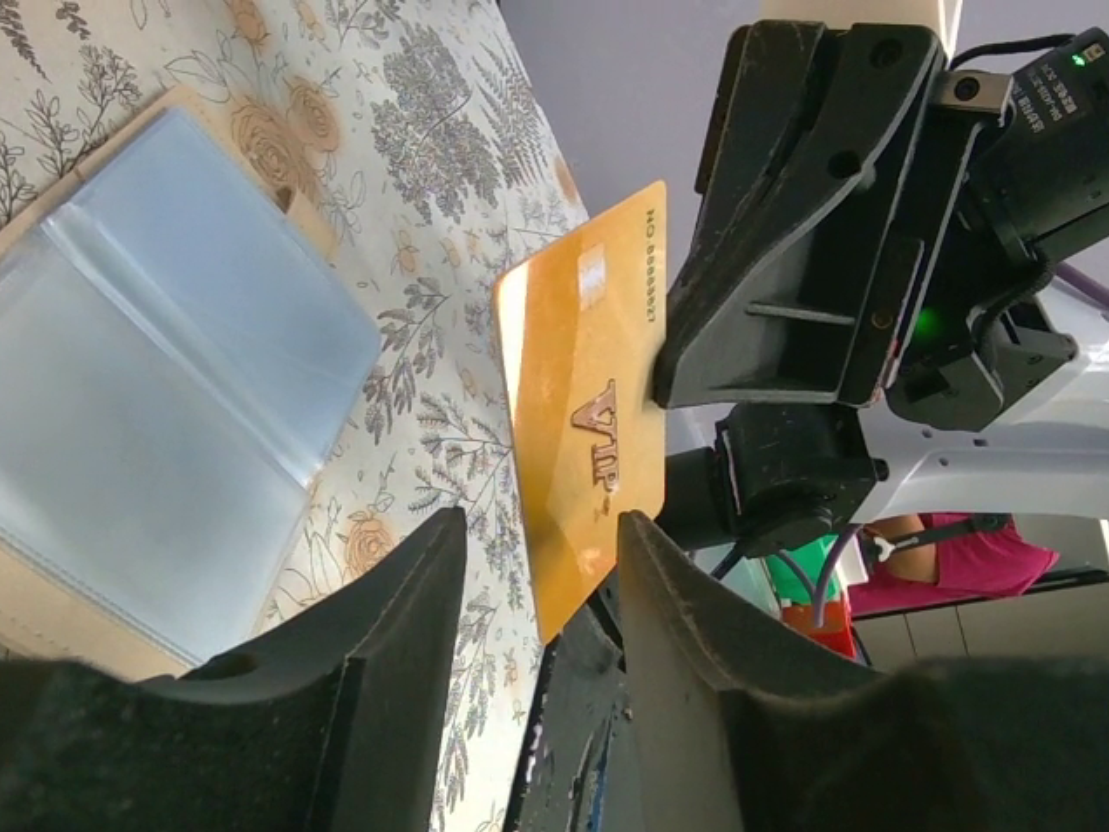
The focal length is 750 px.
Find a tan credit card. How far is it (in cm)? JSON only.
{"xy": [583, 297], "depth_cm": 13.3}
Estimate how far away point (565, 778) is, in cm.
32.3
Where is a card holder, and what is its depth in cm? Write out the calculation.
Position in the image: (110, 410)
Opposite edges: (0, 260), (284, 551)
Size in pixels = sqrt((284 - 0)^2 + (551 - 260)^2) = 407 px
Actual size ≈ 9.6 cm
Distance = focal length * actual size / size in pixels = 750 * 9.6 / 407 = 17.7 cm
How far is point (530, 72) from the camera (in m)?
0.629
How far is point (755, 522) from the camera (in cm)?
42.7
